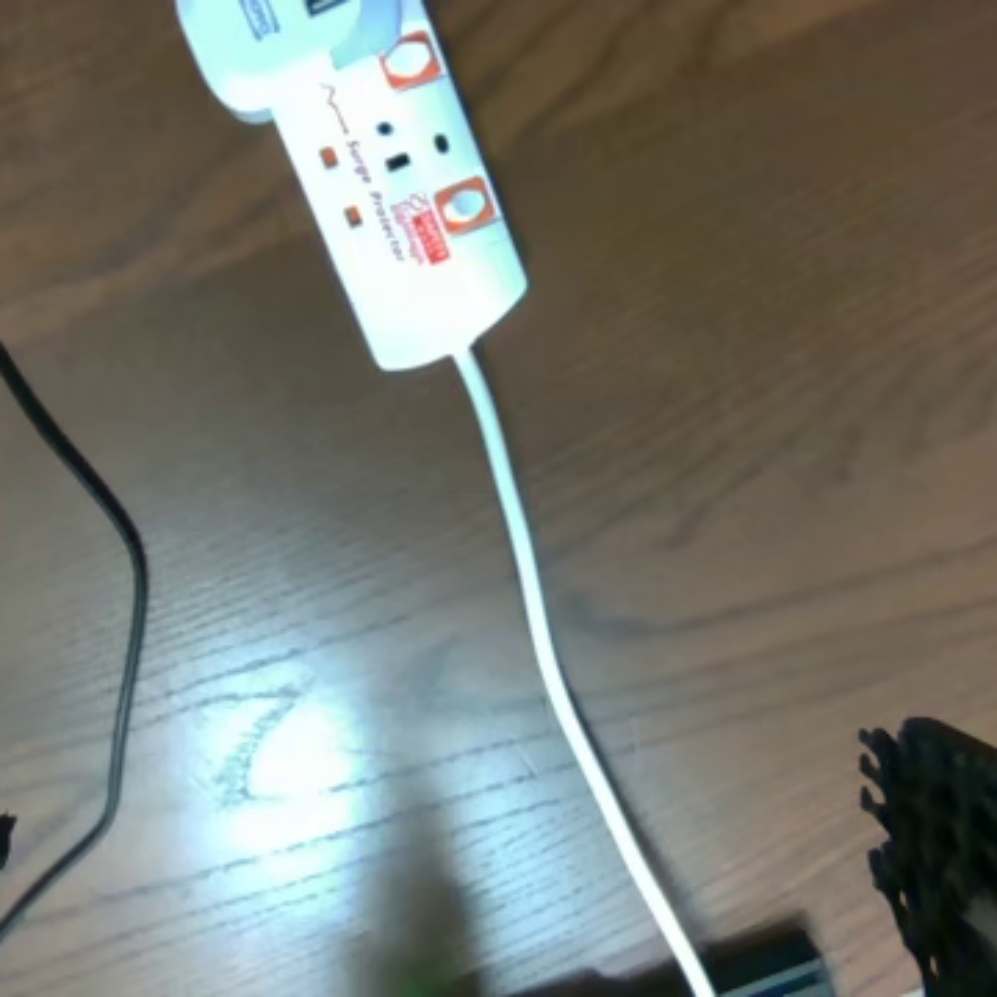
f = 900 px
Required end-effector translation to the white adapter @ [330, 67]? In millimeters, please.
24 mm to the left / 77 mm up / 252 mm forward.
